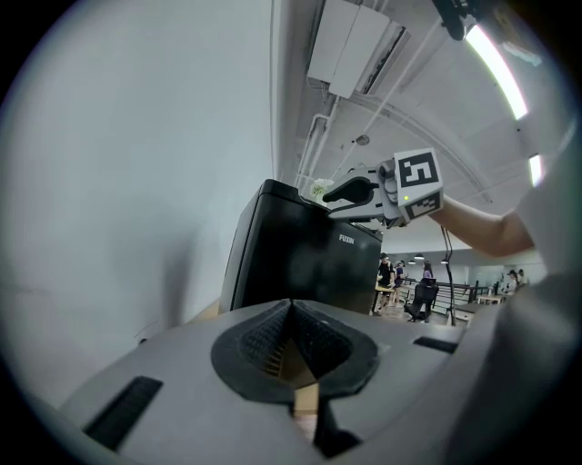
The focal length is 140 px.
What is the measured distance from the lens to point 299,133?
8.346 feet

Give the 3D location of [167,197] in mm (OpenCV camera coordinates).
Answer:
(-316, -92, 281)

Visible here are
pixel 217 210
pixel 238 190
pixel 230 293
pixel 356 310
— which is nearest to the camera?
pixel 230 293

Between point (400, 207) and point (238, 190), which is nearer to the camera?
point (400, 207)

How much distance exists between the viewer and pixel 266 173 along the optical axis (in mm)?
1477

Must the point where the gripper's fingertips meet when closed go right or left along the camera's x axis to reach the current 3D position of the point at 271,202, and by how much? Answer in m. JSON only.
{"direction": "left", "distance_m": 0.041}

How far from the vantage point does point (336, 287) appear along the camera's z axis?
0.297 m

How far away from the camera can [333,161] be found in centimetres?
328.2

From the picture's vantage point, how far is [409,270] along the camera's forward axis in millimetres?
5909

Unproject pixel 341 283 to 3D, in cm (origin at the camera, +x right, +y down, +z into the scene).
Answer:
(12.3, 12.2, 30.6)

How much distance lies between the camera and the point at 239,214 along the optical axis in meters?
0.912

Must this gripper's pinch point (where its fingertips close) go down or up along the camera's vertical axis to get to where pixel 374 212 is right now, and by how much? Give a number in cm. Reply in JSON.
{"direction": "up", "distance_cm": 8.7}

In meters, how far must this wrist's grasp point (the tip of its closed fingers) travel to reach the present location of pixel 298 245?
0.150

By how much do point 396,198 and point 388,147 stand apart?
11.007 ft

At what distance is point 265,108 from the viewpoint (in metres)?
0.767

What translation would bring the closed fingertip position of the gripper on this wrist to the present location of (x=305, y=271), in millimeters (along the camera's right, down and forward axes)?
(22, 22, 152)

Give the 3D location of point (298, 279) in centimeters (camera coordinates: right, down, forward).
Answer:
(1.7, 8.9, 25.5)

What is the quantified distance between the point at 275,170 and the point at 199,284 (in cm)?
193.1

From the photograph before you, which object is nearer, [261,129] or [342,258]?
[342,258]

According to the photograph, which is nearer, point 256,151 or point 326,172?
point 256,151

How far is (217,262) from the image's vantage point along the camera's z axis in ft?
2.271

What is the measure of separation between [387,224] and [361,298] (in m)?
0.251

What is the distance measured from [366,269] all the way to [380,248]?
0.105 m

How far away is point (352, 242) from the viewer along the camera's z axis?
1.059 ft

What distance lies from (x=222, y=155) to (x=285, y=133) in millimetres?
2165

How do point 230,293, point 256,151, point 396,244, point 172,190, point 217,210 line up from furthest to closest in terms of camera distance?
point 396,244 > point 256,151 > point 217,210 > point 172,190 > point 230,293

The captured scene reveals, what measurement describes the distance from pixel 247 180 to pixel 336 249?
0.834 metres
